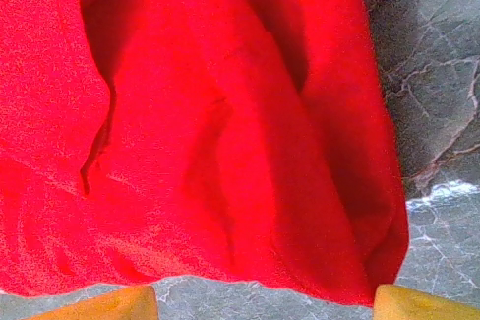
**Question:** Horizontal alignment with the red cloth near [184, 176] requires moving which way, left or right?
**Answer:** left

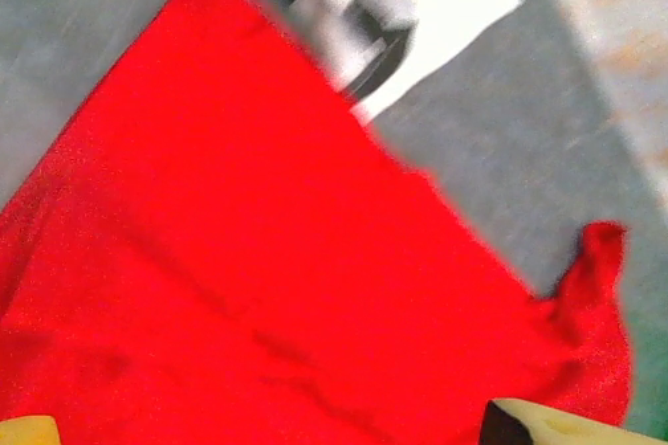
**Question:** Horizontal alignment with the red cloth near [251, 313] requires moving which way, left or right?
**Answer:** left

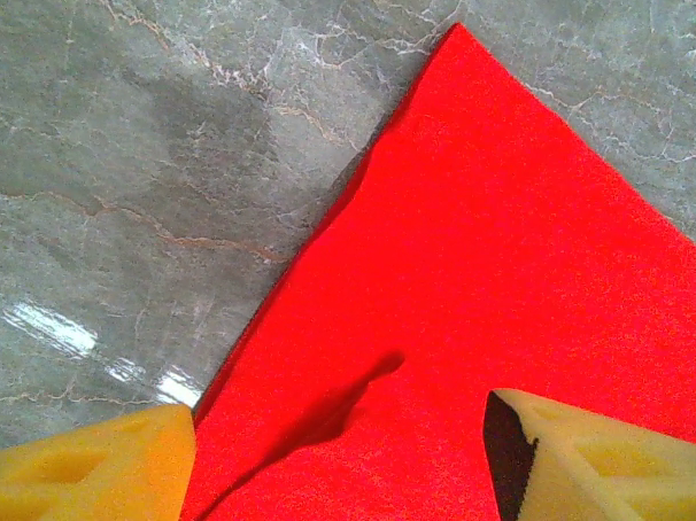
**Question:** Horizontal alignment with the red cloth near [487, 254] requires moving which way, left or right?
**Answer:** right

